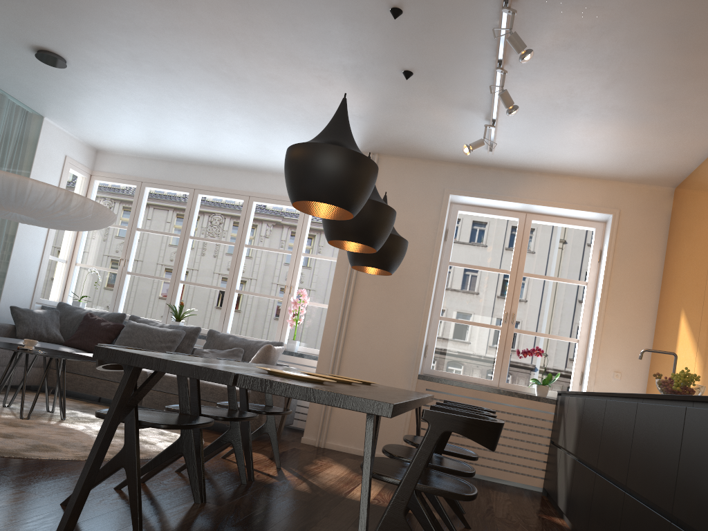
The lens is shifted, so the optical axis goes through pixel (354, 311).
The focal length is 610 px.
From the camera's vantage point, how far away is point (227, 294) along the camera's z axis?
6.93 m

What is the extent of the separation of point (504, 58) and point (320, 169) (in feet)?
6.06

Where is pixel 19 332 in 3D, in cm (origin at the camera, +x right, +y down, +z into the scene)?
(-330, 21, 603)

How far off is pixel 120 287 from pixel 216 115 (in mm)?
2647

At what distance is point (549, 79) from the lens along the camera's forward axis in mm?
3896

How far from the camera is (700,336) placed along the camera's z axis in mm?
4106

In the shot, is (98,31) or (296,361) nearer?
(98,31)

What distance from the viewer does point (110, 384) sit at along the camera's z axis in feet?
17.7

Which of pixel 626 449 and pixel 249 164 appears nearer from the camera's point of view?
pixel 626 449

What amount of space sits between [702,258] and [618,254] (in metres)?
1.02

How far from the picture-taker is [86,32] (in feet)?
14.5

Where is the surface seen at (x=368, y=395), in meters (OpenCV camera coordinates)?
(0.05, 0.30, 2.21)

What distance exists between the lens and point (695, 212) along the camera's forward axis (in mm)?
4631

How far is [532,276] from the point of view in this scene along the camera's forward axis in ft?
18.6

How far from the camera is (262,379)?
2.05 metres

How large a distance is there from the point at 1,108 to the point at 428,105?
14.0ft

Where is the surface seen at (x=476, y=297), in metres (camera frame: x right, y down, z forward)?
(11.25, -1.27, 56.06)

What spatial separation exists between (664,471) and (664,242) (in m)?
3.55

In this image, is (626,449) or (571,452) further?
(571,452)

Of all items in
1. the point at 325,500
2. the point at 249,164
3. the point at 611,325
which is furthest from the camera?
the point at 249,164

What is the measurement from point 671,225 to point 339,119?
3767 millimetres

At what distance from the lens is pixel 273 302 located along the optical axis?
2472 inches

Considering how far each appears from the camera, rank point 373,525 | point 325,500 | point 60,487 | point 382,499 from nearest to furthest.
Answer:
point 60,487, point 373,525, point 325,500, point 382,499
